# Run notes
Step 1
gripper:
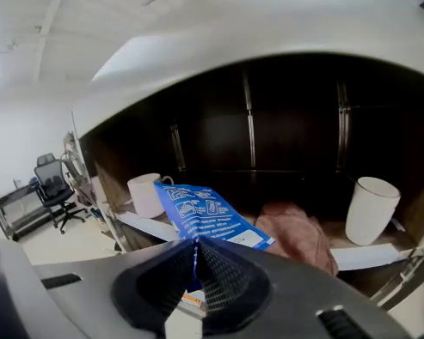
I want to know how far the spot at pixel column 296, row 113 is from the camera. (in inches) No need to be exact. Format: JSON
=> {"answer_in": 16}
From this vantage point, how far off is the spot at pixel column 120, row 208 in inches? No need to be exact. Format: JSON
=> {"answer_in": 13}
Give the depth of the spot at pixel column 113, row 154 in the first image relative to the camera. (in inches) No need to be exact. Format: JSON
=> {"answer_in": 13}
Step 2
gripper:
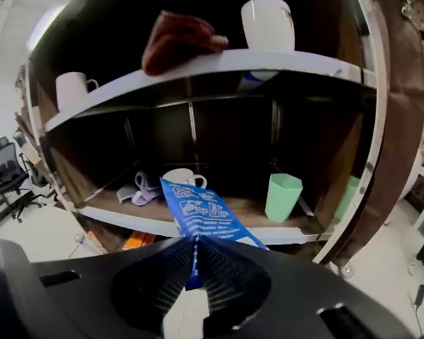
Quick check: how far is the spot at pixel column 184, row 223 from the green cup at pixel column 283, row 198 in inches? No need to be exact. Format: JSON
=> {"answer_in": 8}
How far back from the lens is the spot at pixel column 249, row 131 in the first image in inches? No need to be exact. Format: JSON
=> {"answer_in": 20}
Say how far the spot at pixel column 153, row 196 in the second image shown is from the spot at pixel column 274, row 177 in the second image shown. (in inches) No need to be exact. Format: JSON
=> {"answer_in": 13}
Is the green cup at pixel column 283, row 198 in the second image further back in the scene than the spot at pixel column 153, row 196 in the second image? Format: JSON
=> {"answer": false}
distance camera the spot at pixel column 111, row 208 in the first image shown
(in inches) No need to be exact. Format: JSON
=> {"answer_in": 12}
